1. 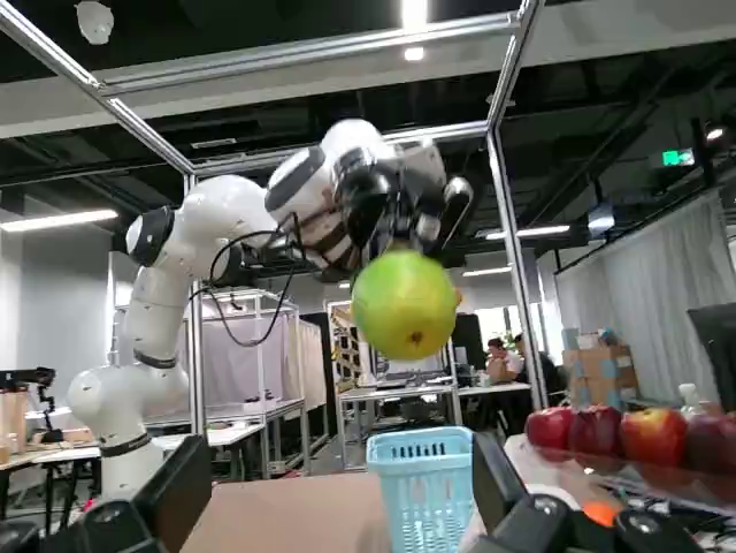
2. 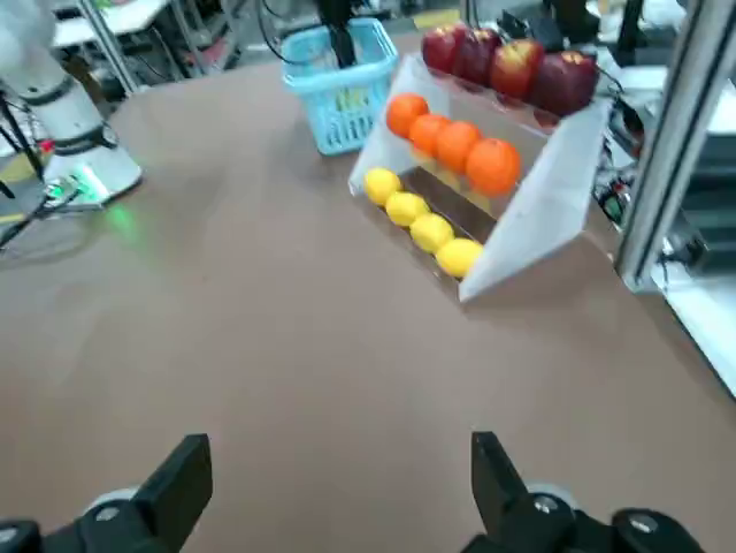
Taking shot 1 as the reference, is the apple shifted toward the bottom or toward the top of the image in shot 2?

Toward the top.

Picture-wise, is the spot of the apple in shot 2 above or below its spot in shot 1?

Above.

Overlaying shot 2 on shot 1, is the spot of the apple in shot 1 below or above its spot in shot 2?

Below.

